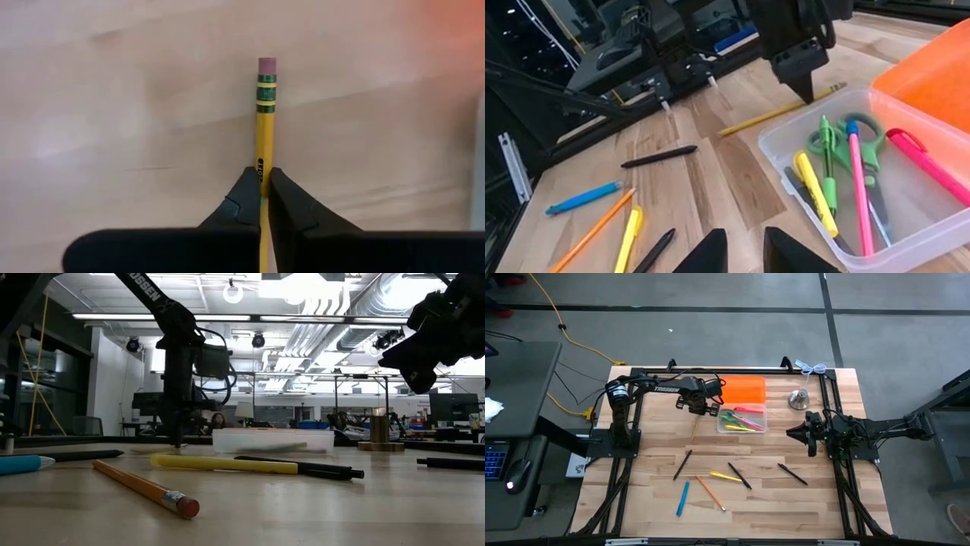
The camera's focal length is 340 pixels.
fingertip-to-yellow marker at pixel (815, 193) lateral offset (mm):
84 to the right
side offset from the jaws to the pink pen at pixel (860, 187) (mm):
116 to the right
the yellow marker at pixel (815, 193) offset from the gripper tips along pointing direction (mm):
189
